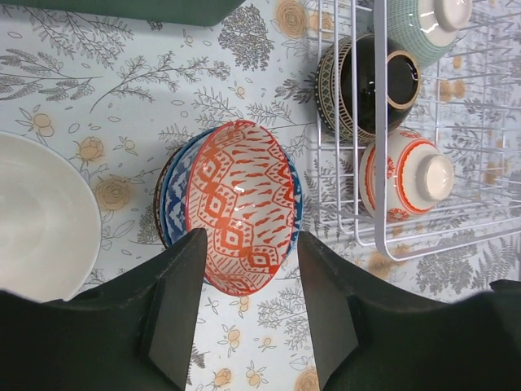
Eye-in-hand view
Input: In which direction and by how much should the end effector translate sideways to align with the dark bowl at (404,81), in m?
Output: About 0.140 m to the right, I think.
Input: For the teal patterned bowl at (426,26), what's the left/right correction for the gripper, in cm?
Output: Close to 17.5 cm to the right.
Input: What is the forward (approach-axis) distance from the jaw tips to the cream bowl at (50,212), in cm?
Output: Around 5.4 cm forward.
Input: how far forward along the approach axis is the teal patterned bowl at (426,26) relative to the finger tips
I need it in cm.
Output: The teal patterned bowl at (426,26) is 26.0 cm ahead.
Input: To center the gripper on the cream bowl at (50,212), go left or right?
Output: I'm going with left.
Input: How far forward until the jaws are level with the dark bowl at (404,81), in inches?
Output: I'd say 7.6 in.
